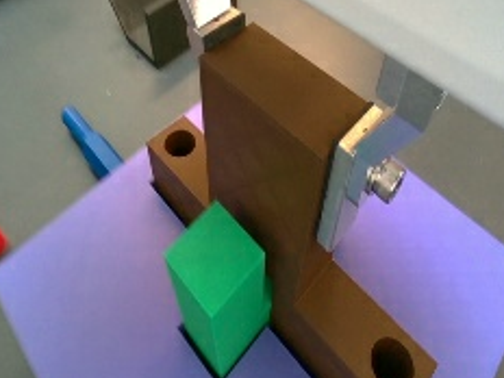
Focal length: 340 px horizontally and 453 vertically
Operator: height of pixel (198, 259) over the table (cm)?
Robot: 11.0 cm.
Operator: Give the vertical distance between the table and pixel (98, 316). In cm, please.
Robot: 5.4 cm.
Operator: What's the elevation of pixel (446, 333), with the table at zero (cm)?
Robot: 5.3 cm.
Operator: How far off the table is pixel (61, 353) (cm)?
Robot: 5.4 cm.
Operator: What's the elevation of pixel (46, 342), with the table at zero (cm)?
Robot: 5.4 cm.
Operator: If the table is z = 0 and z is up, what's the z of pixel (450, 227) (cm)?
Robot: 5.2 cm.
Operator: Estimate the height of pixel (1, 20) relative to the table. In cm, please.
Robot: 0.0 cm.
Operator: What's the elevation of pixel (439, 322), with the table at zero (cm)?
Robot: 5.3 cm.
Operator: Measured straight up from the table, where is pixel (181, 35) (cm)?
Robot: 1.6 cm.
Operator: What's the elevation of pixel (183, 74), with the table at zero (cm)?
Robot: 0.0 cm.
